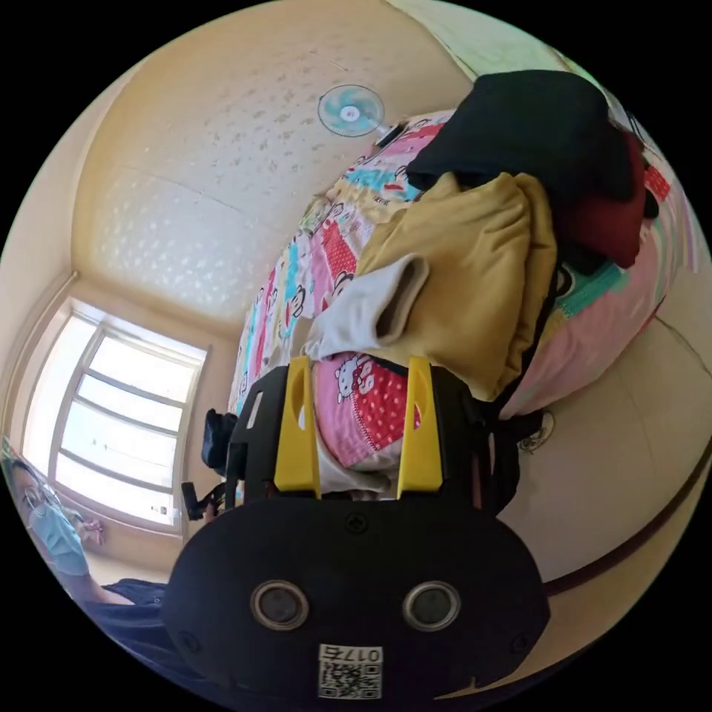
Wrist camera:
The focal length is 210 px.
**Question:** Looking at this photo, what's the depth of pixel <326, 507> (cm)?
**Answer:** 4.8cm

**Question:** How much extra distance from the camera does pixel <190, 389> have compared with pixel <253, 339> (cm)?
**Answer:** 31.7cm

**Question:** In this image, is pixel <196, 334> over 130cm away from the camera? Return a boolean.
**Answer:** True

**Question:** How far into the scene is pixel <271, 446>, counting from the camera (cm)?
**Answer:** 6.9cm

